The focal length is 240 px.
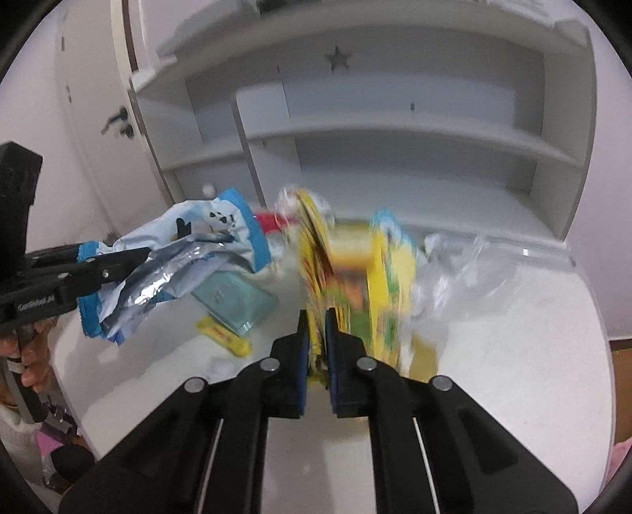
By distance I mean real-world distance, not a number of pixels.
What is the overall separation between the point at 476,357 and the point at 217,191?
47.5 cm

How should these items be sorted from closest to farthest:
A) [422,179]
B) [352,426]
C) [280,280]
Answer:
[352,426], [280,280], [422,179]

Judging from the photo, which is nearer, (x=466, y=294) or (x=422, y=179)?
(x=466, y=294)

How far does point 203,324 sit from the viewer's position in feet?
0.733

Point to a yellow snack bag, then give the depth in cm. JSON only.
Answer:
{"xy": [386, 277], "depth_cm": 15.1}

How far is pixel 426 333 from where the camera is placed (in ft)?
0.601

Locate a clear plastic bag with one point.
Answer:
(465, 273)

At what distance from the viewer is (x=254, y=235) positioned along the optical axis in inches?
6.58

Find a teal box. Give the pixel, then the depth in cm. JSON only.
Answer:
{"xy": [232, 300], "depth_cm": 23.7}

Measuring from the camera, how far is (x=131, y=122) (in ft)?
1.461

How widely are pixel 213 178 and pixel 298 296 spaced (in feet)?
1.017

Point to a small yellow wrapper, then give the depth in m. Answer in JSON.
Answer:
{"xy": [224, 336], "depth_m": 0.208}

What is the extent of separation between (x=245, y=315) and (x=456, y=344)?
19.1 cm

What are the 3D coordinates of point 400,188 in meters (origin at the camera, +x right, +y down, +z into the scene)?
(0.138, -0.118, 0.370)

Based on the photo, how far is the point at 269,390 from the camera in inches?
2.51

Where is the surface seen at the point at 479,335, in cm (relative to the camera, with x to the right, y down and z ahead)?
(14.2, 6.5, 16.9)

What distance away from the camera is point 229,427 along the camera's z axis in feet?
0.157

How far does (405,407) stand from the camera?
0.055 m

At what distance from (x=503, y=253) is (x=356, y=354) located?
0.260 metres

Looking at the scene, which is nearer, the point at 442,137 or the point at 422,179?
the point at 442,137

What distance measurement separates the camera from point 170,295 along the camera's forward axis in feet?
0.469
